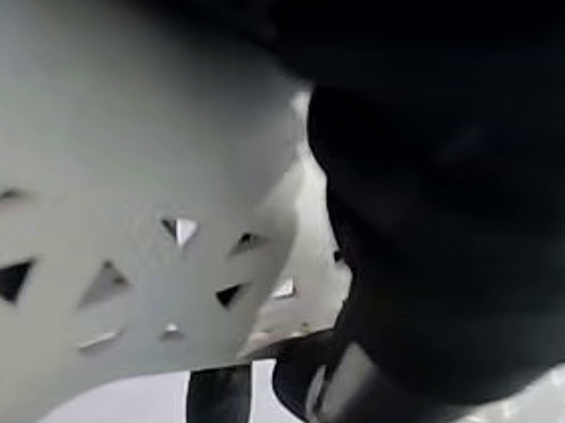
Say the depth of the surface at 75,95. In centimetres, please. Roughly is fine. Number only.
6
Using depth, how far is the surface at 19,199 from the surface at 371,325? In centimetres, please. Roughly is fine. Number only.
5
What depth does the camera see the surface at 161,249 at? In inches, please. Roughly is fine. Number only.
3
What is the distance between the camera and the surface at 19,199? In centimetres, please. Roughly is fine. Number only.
7
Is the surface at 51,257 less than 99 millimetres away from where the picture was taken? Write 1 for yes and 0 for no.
1
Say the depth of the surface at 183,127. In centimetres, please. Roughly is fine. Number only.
8
